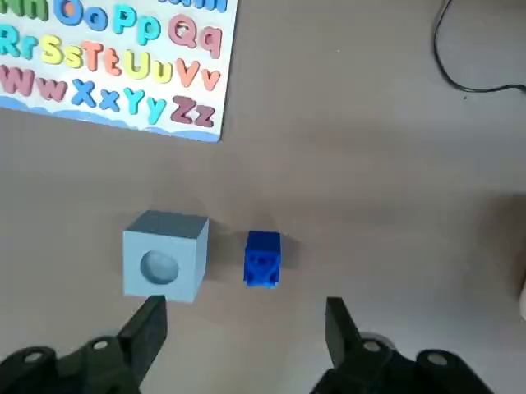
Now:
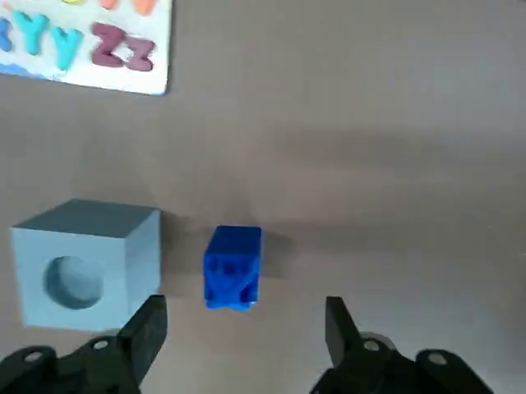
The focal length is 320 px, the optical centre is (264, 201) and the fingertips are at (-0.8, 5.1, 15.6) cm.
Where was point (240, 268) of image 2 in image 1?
[269, 259]
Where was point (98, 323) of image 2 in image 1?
[171, 295]
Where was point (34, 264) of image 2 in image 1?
[135, 255]
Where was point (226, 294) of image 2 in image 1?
[261, 276]
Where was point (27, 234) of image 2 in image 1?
[131, 234]
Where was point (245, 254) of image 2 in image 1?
[271, 251]
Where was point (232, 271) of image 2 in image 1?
[264, 261]
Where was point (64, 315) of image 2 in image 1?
[151, 288]
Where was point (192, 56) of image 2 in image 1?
[239, 117]
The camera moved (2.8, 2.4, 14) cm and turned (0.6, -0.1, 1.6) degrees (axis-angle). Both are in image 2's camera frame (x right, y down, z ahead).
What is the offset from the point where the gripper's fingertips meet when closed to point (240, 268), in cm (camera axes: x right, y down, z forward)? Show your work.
Match in image 1: (269, 259)
Lens distortion: small
Corrected for the turn = (269, 259) rotated by (-0.6, 0.1, -1.6) degrees = (271, 262)
Disparity in x = 271 - 240 = 31 px
Pixels from centre = 271 - 264 = 7 px
Depth = (focal length · move right - pixels from centre · move ahead) / disparity = (320 · 2.8 - 7 · 14) / 31 = (896 - 98) / 31 = 798 / 31 = 25.7 cm
Right of the camera = (x - centre x) · depth / focal length = (240 - 264) · 25.7 / 320 = -1.9 cm
Down from the camera = (y - centre y) · depth / focal length = (268 - 201) · 25.7 / 320 = 5.4 cm
From the fingertips = (right, down, depth) - fingertips = (-1.9, 5.4, 25.7) - (-0.8, 5.1, 15.6) = (-1.1, 0.3, 10.1) cm
Between the fingers? no
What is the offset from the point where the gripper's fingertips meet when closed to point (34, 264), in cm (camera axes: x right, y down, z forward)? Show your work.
Match in image 1: (135, 255)
Lens distortion: small
Corrected for the turn = (135, 255) rotated by (-0.6, 0.1, -1.6) degrees = (137, 262)
Disparity in x = 137 - 34 = 103 px
Pixels from centre = 137 - 264 = -127 px
Depth = (focal length · move right - pixels from centre · move ahead) / disparity = (320 · 2.8 - (-127) · 14) / 103 = (896 - (-1778)) / 103 = 2674 / 103 = 26.0 cm
Right of the camera ≈ -19.0 cm
Down from the camera ≈ 5.2 cm
From the fingertips = (right, down, depth) - fingertips = (-19.0, 5.2, 26.0) - (-0.8, 5.1, 15.6) = (-18.2, 0.1, 10.4) cm
Between the fingers? no
